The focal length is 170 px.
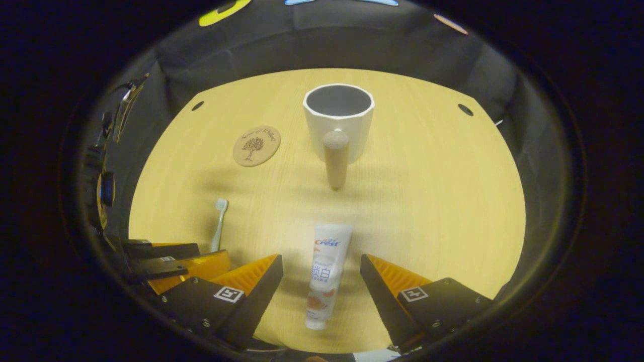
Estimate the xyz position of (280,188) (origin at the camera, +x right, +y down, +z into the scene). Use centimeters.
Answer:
(-5.9, 0.5, 22.1)

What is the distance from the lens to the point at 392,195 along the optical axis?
20.1cm

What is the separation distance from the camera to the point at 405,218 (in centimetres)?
18.7

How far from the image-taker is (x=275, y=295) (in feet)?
0.532

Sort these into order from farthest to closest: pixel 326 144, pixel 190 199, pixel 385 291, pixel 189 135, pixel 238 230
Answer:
pixel 189 135 > pixel 190 199 > pixel 238 230 > pixel 326 144 > pixel 385 291

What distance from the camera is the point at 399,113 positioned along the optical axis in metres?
0.258

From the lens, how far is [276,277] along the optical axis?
0.403 ft

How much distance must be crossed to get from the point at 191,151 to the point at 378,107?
418 mm

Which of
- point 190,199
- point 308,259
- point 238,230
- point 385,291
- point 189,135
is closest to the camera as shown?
point 385,291

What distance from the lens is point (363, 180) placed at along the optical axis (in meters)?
0.214

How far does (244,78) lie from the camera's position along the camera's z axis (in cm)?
45.3

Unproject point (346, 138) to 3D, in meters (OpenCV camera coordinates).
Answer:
(0.019, -0.043, 0.123)

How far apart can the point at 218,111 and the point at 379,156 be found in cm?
41.5

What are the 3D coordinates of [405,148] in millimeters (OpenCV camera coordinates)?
(130, -67, 227)

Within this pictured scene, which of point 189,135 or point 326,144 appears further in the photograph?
point 189,135

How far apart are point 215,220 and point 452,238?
0.360 metres

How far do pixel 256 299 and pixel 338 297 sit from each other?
0.422 ft

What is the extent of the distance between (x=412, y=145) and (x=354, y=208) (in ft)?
0.507

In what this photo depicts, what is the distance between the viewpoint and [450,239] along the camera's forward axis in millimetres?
165

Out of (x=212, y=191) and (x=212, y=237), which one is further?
(x=212, y=191)

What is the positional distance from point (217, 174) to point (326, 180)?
0.191 metres

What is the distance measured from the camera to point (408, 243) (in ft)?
0.571

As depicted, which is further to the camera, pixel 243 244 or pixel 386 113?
pixel 386 113
